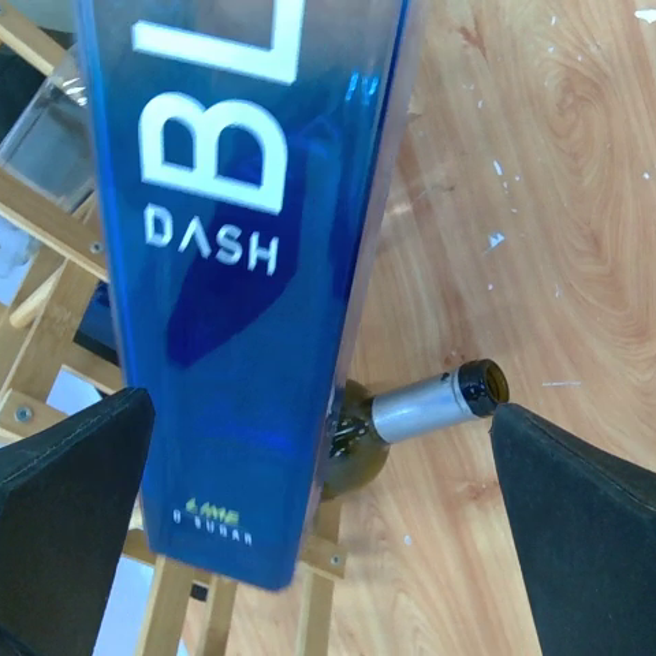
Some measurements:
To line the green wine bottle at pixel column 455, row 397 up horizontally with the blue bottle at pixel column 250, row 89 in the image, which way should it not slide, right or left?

Right

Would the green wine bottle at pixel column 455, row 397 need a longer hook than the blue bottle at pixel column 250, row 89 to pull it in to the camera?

Yes

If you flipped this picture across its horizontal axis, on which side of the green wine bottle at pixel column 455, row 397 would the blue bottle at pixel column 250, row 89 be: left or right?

Left

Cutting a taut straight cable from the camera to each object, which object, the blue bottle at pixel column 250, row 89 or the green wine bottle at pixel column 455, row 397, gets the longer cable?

The green wine bottle

